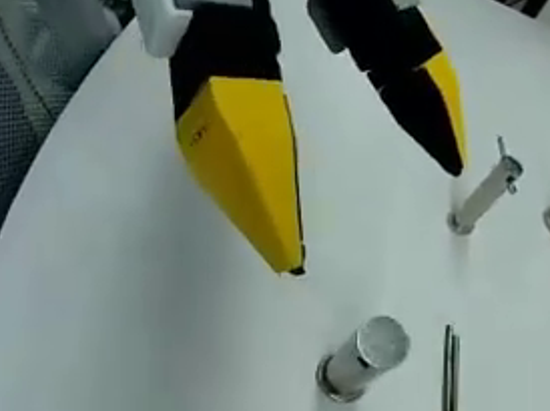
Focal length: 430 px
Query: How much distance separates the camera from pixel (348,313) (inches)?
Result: 8.2 inches.
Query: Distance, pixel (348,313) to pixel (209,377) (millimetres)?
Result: 78 millimetres.
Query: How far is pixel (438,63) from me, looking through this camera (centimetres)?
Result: 14.0 centimetres.
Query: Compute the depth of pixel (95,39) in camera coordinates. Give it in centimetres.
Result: 29.7 centimetres.
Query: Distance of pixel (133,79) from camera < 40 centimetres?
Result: Yes.
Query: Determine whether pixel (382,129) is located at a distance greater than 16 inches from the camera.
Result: No.
